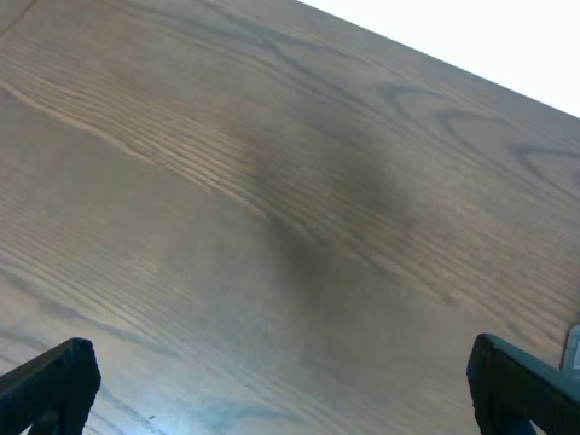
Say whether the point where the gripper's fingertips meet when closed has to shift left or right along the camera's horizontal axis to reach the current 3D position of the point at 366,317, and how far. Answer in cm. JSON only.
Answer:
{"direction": "right", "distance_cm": 9.1}

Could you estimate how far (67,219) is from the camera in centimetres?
44.3

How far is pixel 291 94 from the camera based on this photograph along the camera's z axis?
543 mm

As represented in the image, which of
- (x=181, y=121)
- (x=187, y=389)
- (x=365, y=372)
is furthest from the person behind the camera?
(x=181, y=121)

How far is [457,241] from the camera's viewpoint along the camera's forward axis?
493 millimetres

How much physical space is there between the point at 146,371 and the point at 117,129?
0.973 feet

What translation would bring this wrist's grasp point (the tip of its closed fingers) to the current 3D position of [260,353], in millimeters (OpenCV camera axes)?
(-27, 111, 322)

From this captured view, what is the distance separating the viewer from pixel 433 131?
549 millimetres

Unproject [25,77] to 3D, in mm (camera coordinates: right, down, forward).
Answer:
(-353, -187, 504)

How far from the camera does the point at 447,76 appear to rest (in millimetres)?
588

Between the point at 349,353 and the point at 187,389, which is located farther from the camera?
the point at 349,353

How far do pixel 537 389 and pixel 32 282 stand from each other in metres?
0.47

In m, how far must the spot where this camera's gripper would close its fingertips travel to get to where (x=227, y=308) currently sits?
0.35

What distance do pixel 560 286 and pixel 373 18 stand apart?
0.45 m

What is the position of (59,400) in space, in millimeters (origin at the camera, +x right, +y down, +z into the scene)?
(-49, 39, 80)

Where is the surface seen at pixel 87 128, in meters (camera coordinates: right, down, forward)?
(-0.259, -0.113, 0.488)

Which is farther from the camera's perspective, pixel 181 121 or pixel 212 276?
pixel 181 121

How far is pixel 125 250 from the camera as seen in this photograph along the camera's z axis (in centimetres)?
43.8

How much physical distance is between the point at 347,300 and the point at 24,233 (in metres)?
0.38

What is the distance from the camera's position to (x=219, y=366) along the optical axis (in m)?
0.41

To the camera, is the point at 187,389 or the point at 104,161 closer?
the point at 187,389

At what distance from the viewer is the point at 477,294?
1.545ft

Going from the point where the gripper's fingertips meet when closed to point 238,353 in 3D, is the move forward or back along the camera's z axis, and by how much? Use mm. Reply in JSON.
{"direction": "forward", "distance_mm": 319}

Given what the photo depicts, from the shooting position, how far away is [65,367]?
8.2 cm

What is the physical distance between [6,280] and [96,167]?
0.16 m

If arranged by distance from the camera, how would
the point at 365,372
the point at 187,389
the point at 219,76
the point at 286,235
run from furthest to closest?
the point at 219,76 > the point at 286,235 > the point at 365,372 > the point at 187,389

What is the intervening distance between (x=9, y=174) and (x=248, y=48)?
0.35 m
